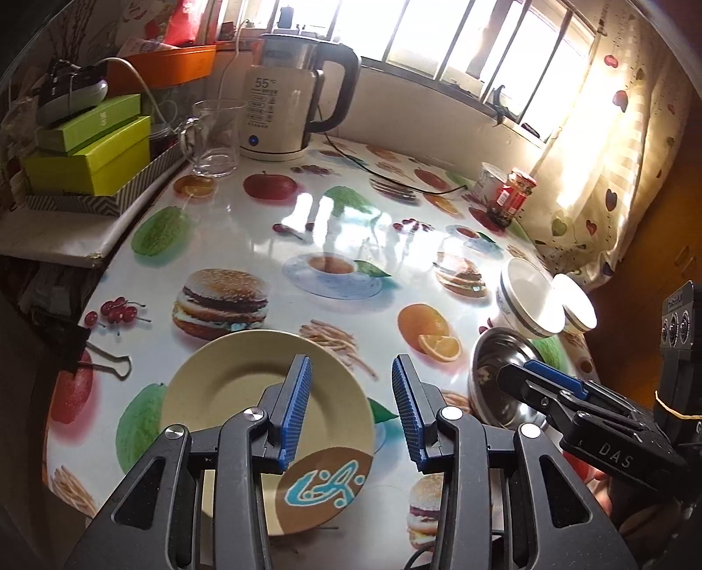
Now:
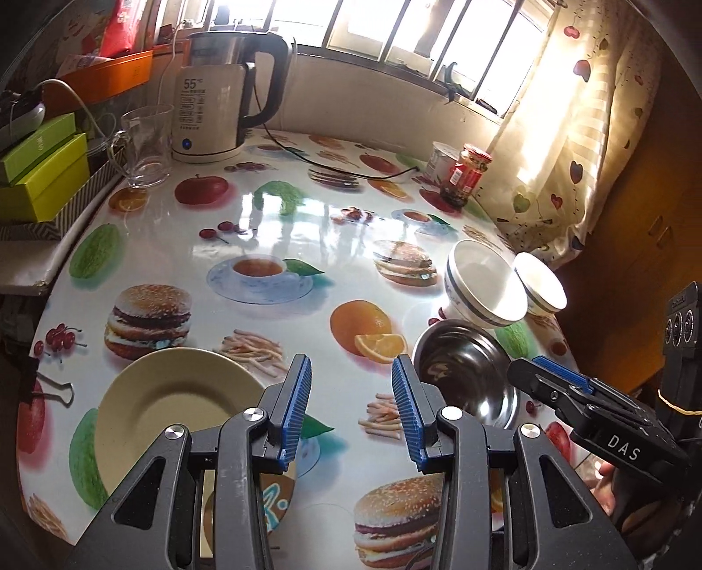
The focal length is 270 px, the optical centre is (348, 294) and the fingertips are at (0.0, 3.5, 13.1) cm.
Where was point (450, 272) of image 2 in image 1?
[502, 285]
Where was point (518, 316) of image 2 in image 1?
[557, 329]
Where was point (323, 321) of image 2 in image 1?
[391, 319]
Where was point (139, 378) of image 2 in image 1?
[220, 356]
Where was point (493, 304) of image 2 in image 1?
[535, 317]
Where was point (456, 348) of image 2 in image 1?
[505, 354]
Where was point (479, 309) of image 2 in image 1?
[526, 320]
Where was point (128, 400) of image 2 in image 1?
[203, 378]
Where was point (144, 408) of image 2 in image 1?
[220, 385]
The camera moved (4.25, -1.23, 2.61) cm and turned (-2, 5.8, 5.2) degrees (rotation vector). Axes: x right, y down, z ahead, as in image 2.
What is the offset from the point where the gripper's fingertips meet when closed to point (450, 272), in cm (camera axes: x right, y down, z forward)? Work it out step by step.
In image 1: (502, 285)
Lens distortion: too large to triangulate
Estimated depth ≈ 26.2 cm
Right of the camera ≈ 10.3 cm
Down from the camera ≈ -2.2 cm
Offset = (right, down, depth) − fingertips = (10.3, -2.2, 26.2) − (0.0, 3.5, 13.1) = (10.3, -5.7, 13.1) cm
Is that point where the fingertips would close? no
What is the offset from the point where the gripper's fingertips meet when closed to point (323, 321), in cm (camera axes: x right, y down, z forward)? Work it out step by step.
In image 1: (391, 319)
Lens distortion: small
Without the rotation = (391, 319) rotated by (2, -5.8, -5.2) degrees = (365, 307)
Parallax in x = 365 − 323 = 42 px
Pixels from centre = 365 − 348 = 17 px
Depth = (focal length × move right − pixels from centre × move ahead) ÷ parallax = (270 × 4.25 − 17 × 2.61) ÷ 42 = (1147.5 − 44.37) ÷ 42 = 1103.13 ÷ 42 = 26.3 cm
Right of the camera = (x − centre x) × depth ÷ focal length = (323 − 348) × 26.3 ÷ 270 = -2.4 cm
Down from the camera = (y − centre y) × depth ÷ focal length = (321 − 294) × 26.3 ÷ 270 = 2.6 cm
Offset = (right, down, depth) − fingertips = (-2.4, 2.6, 26.3) − (0.0, 3.5, 13.1) = (-2.4, -0.9, 13.2) cm
Is that point where the fingertips would close? no
